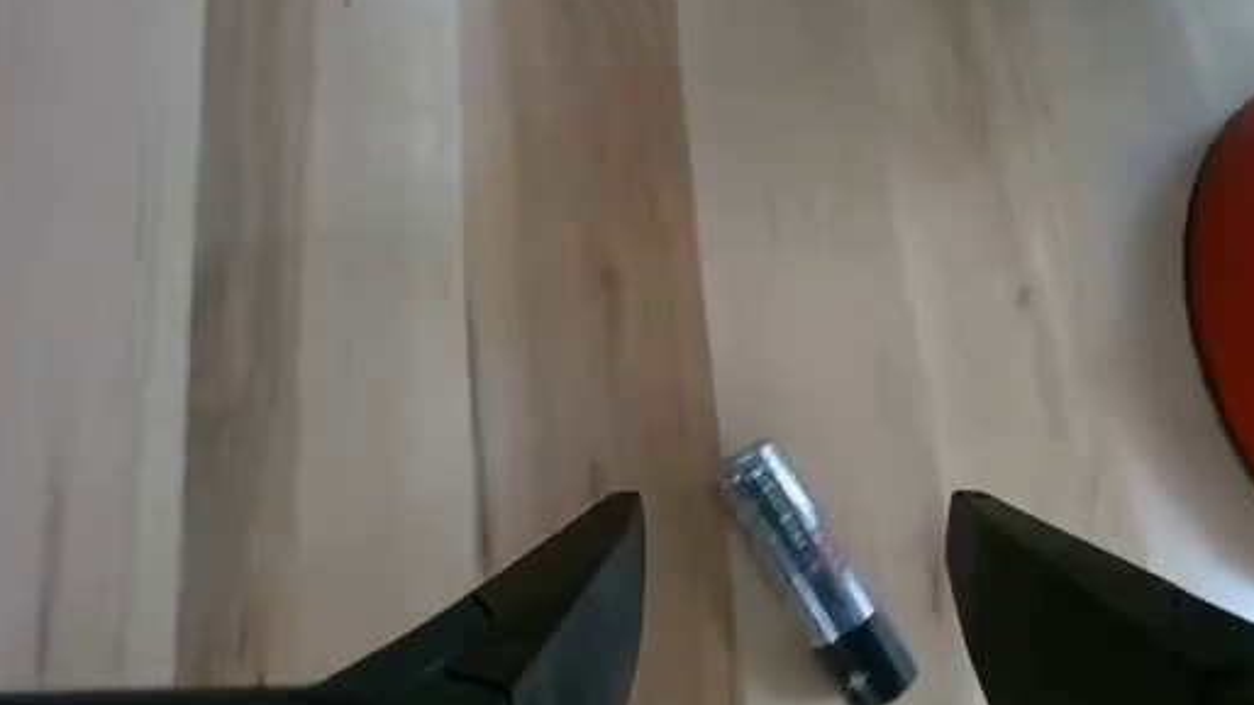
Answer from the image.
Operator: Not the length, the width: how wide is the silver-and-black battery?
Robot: about 0.5in
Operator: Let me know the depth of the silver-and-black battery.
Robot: about 5.4in
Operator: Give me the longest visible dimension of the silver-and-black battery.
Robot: about 2.0in
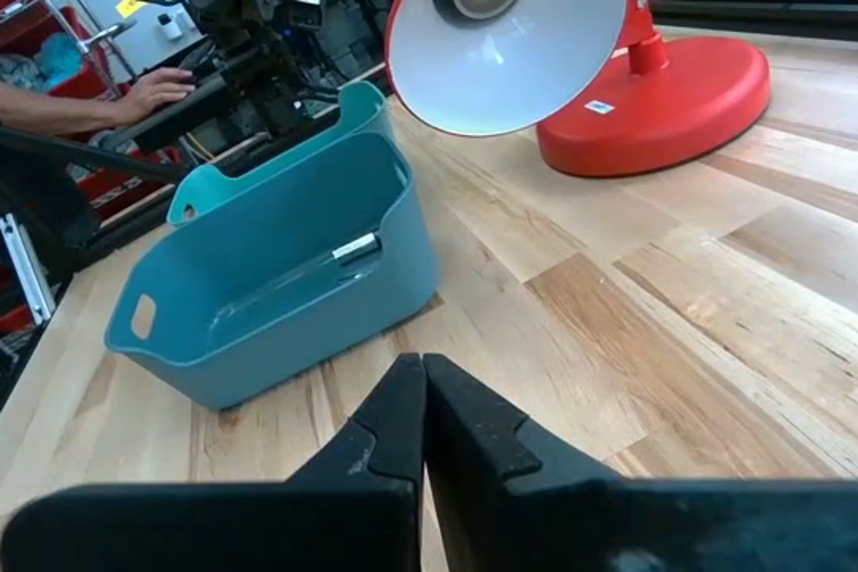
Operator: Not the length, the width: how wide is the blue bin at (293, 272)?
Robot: about 7.2in
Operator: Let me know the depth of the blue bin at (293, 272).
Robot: about 16.6in
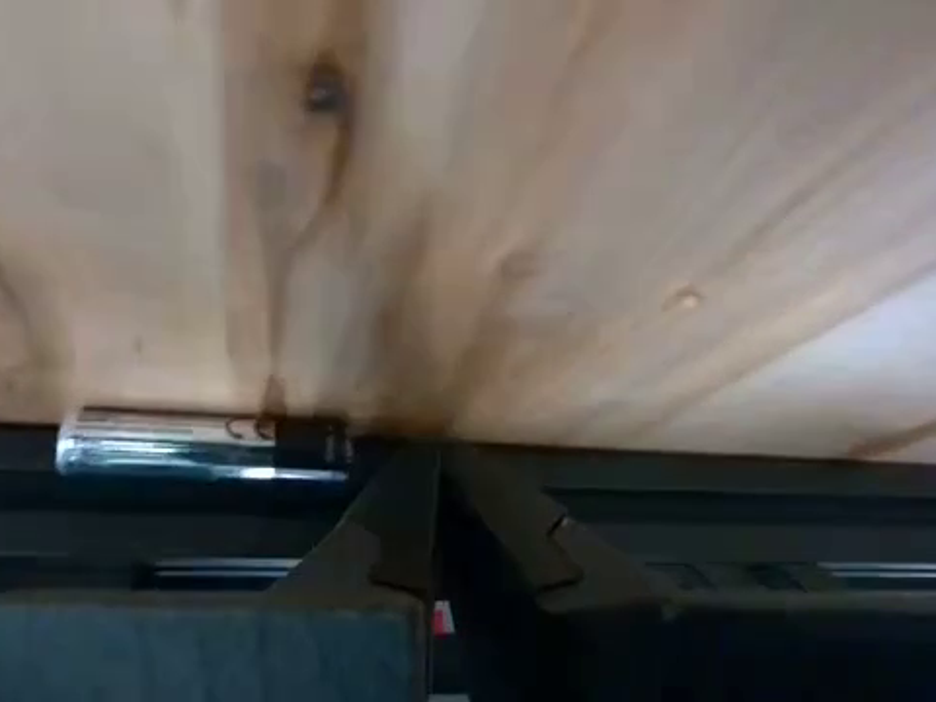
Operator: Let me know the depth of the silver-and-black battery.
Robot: about 3.6in
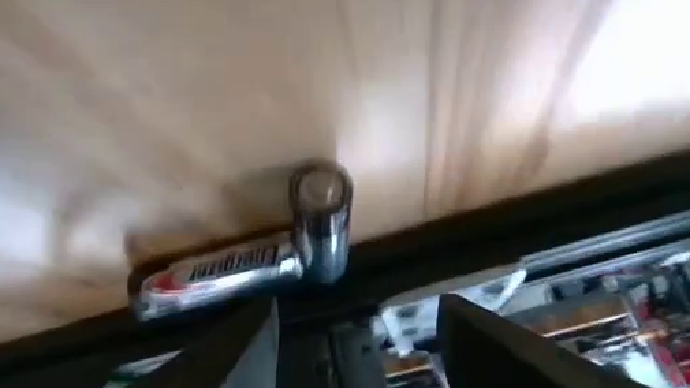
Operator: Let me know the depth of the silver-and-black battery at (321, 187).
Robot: about 4.1in
